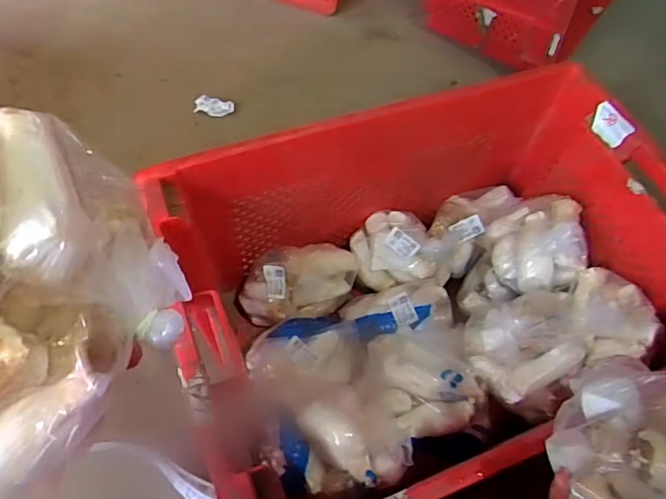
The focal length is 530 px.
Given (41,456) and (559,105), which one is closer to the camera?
(41,456)

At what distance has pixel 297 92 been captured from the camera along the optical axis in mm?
1064

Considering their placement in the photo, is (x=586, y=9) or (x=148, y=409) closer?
(x=148, y=409)

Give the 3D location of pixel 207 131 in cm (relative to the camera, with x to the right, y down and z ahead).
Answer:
(-23.7, -22.3, 99.9)

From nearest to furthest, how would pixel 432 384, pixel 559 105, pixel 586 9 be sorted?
pixel 432 384 → pixel 559 105 → pixel 586 9

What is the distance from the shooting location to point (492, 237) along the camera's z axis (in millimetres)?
774

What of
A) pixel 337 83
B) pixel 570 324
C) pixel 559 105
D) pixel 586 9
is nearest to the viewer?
pixel 570 324

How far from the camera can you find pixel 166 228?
1.814ft

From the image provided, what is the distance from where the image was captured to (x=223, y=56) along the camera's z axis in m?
1.216

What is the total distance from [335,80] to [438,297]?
0.595m

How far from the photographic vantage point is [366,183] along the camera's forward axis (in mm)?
756

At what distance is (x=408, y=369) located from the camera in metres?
0.613

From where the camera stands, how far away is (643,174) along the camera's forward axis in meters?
0.687

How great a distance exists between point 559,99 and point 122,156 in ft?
2.344

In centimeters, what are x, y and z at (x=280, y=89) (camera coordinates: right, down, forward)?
(-10.7, -32.9, 108.3)

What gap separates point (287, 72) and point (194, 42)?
24.3cm

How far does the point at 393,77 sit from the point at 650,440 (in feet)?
3.036

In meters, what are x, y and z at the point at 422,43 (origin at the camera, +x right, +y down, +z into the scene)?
(0.199, -0.460, 1.182)

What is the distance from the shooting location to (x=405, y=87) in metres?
1.076

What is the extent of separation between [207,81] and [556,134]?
2.335ft

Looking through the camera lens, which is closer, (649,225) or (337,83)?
(649,225)

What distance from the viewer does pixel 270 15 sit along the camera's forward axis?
125.1cm

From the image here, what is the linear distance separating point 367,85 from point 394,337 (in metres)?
0.632
